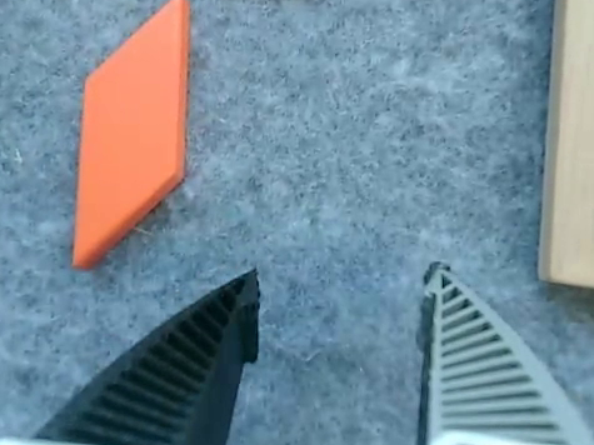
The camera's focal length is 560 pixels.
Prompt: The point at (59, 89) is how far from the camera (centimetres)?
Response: The camera is 15.0 centimetres from the point at (59, 89).

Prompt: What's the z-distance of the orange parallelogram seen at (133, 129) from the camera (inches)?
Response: That's 5.4 inches.

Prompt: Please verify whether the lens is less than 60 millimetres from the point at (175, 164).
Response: No.

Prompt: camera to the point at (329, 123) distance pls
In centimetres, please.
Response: Its depth is about 14.2 centimetres.

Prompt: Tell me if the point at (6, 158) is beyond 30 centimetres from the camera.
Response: No.

